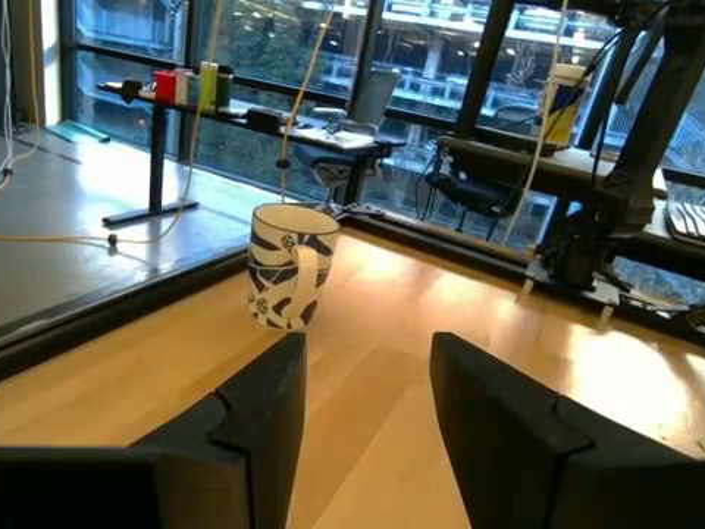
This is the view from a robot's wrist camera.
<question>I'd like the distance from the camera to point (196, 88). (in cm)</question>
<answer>Approx. 239.2 cm</answer>
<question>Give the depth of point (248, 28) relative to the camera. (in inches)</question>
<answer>Approx. 145.3 in</answer>
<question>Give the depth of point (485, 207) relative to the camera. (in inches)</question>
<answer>Approx. 108.4 in</answer>
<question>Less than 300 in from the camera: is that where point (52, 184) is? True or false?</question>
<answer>True</answer>
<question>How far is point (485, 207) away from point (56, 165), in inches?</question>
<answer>Approx. 129.9 in</answer>
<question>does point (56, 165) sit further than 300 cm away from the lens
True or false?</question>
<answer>True</answer>
